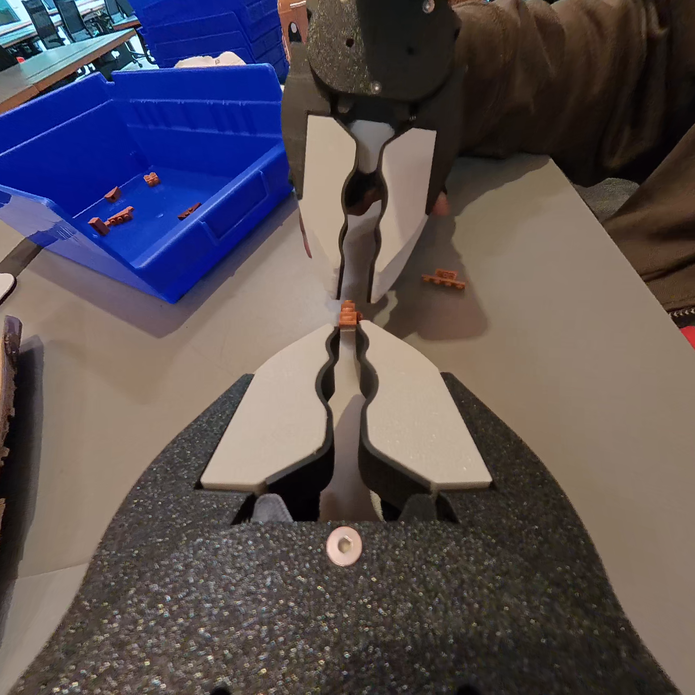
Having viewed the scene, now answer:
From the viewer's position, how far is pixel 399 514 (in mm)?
142

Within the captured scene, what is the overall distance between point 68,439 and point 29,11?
5807 millimetres

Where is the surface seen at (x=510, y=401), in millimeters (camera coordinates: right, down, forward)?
(92, 31, 164)

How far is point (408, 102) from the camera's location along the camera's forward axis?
14.7cm

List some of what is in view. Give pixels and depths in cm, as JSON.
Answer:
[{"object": "brown brick strip", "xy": [349, 315], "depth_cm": 13.8}]

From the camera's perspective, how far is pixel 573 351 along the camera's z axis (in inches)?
6.89

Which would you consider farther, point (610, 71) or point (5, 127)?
point (5, 127)

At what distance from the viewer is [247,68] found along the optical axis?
26.0 cm

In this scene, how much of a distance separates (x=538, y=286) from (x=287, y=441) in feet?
0.691

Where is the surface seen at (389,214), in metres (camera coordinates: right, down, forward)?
(0.023, -0.071, 0.157)

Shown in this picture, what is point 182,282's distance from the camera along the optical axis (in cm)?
24.7

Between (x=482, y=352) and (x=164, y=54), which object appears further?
(x=164, y=54)

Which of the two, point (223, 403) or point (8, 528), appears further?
point (8, 528)

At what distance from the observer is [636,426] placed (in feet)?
0.484

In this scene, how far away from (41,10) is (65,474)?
5.887 m

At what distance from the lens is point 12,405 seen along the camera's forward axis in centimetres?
20.0

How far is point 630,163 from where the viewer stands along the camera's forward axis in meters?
0.283

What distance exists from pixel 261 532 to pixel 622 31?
403 mm
